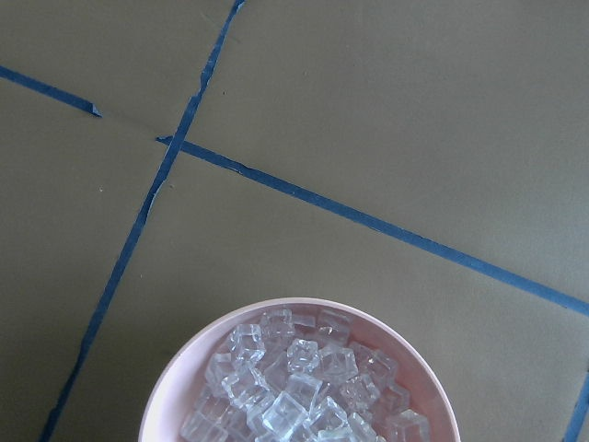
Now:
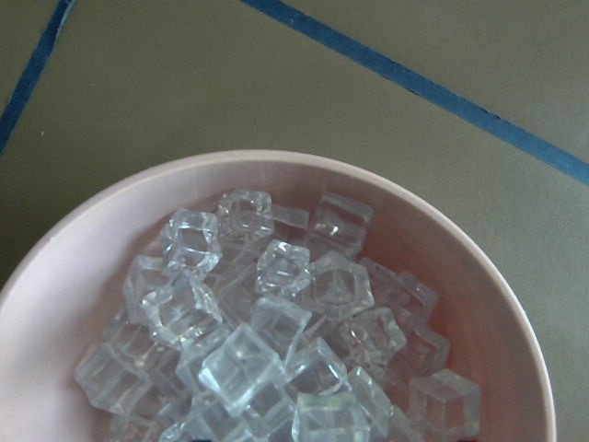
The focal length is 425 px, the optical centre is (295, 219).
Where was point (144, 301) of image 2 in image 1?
[223, 382]
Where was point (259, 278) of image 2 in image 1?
[289, 363]
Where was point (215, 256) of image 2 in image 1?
[262, 352]
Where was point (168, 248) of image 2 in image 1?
[233, 347]
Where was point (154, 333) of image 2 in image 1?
[231, 402]
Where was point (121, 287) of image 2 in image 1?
[204, 374]
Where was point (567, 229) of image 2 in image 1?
[485, 308]
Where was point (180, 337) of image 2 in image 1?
[245, 404]
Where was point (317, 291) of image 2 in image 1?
[324, 367]
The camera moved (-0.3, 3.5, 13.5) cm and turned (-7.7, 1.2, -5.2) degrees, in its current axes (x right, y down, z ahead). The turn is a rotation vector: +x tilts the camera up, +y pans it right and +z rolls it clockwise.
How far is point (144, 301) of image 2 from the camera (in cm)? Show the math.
Match in image 1: (223, 382)
Lens distortion: small
Corrected for the turn = (223, 382) rotated by (7.7, -1.2, 5.2) degrees = (205, 313)
Shift in x = 205 - 144 = 61 px
Pixels from centre = 205 - 295 = -90 px
Depth = (focal length * move right - pixels from centre * move ahead) / shift = (425 * (-0.3) - (-90) * 13.5) / 61 = (-127.5 - (-1215)) / 61 = 1087.5 / 61 = 17.8 cm
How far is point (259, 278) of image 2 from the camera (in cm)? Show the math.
Match in image 1: (289, 363)
Lens distortion: small
Corrected for the turn = (289, 363) rotated by (7.7, -1.2, 5.2) degrees = (270, 300)
Shift in y = 300 - 278 = 22 px
Pixels from centre = 300 - 219 = 81 px
Depth = (focal length * move down - pixels from centre * move ahead) / shift = (425 * 3.5 - 81 * 13.5) / 22 = (1487.5 - 1093.5) / 22 = 394 / 22 = 17.9 cm
